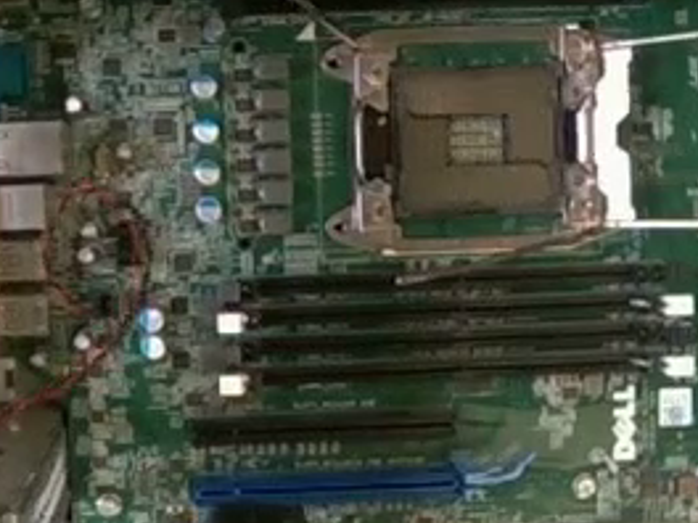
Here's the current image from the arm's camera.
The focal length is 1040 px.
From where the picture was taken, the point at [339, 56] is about 36 cm away.
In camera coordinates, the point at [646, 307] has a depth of 37 cm.
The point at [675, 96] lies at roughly 38 cm from the camera.
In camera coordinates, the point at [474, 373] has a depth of 37 cm.
